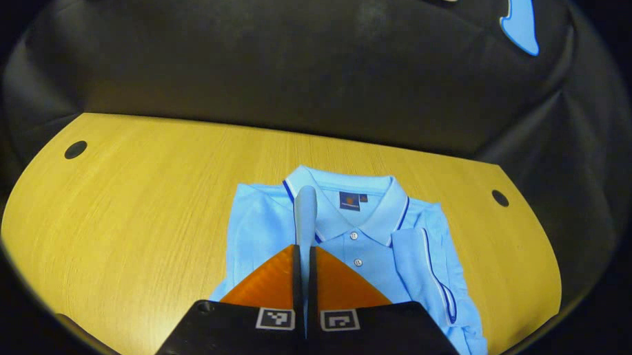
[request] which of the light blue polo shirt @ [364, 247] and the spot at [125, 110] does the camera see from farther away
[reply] The spot at [125, 110].
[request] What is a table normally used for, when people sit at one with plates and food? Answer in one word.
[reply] Dining
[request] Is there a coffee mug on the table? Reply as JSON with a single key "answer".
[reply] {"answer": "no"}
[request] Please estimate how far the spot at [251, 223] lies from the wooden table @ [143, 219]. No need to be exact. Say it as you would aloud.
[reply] One hundred twenty-three millimetres.
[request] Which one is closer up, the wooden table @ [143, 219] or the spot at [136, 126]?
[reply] The wooden table @ [143, 219].
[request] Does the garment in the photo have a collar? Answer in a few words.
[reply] Yes, it has a collar.
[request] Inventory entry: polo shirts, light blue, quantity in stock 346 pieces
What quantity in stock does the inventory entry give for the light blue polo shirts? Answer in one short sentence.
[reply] The entry gives 346 pieces in stock.
